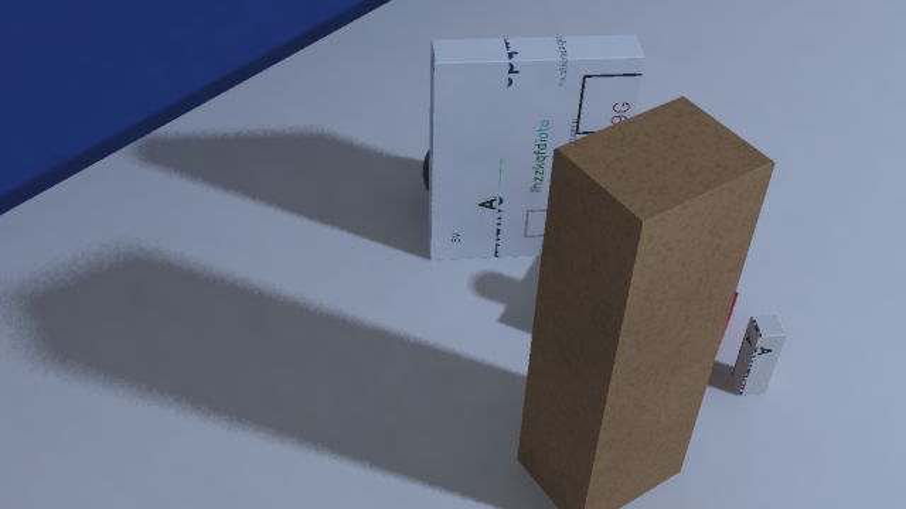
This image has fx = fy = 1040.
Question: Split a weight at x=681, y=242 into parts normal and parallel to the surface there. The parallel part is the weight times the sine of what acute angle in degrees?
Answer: 90

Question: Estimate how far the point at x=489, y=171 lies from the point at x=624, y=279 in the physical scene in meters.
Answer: 0.256

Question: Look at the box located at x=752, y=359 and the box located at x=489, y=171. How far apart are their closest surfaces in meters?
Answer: 0.132

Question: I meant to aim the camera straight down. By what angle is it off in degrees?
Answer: 46

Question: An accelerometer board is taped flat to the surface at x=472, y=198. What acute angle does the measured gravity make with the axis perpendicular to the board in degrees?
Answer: 90

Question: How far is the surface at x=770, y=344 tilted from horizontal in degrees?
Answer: 90

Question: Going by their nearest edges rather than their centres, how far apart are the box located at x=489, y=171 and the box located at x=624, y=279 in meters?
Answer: 0.138

